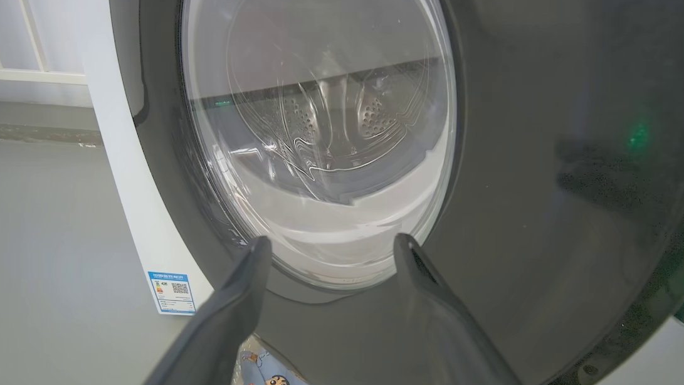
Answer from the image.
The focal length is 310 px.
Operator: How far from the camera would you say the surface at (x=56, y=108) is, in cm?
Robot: 122.0 centimetres
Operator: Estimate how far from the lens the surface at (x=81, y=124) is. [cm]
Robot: 115.2 centimetres
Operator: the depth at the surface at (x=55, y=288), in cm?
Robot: 61.9 centimetres
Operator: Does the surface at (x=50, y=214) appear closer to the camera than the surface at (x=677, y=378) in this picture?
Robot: no
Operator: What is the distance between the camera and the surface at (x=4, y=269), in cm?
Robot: 63.9 centimetres
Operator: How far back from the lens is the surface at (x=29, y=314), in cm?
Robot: 56.3 centimetres
